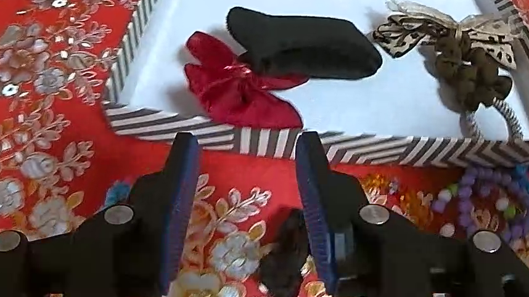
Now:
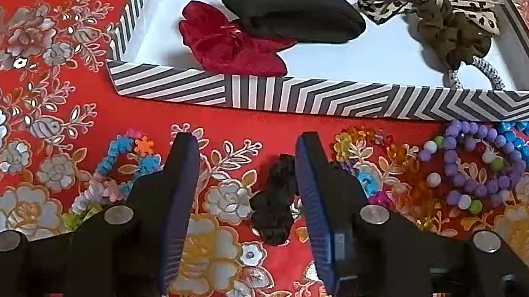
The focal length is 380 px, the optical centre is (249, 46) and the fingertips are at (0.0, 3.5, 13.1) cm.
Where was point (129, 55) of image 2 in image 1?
[127, 91]
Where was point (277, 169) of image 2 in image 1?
[288, 226]
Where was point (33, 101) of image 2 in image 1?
[24, 136]
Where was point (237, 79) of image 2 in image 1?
[247, 130]
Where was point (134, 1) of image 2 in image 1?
[133, 29]
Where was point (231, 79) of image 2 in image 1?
[241, 130]
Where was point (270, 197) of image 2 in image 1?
[281, 257]
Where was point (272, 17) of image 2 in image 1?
[284, 54]
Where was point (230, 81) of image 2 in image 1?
[239, 131]
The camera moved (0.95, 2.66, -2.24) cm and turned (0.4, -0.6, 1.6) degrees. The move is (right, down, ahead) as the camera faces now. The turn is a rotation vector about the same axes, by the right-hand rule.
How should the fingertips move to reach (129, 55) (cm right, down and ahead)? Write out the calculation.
Same point in image 1: (127, 91)
Lens distortion: small
With the camera's turn undone = (127, 91) rotated by (-0.4, 0.6, -1.6) degrees = (133, 97)
Parallax in y = 97 - 55 = 42 px
Pixels from centre = 97 - 46 = 51 px
Depth = (focal length · move down - pixels from centre · move ahead) / parallax = (380 · 2.66 - 51 · (-2.24)) / 42 = (1010.8 - (-114.24)) / 42 = 1125.04 / 42 = 26.8 cm
Right of the camera ≈ -8.8 cm
Down from the camera ≈ 0.7 cm
Offset = (right, down, depth) - fingertips = (-8.8, 0.7, 26.8) - (0.0, 3.5, 13.1) = (-8.8, -2.8, 13.7) cm
Would the fingertips close on that exact spot? no
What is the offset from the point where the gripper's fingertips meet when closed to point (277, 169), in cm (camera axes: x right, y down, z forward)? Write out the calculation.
Same point in image 1: (288, 226)
Lens distortion: too large to triangulate
Estimated depth ≈ 20.8 cm
Right of the camera ≈ 1.6 cm
Down from the camera ≈ 7.0 cm
Offset = (right, down, depth) - fingertips = (1.6, 7.0, 20.8) - (0.0, 3.5, 13.1) = (1.6, 3.5, 7.7) cm
Would the fingertips close on that exact spot? no
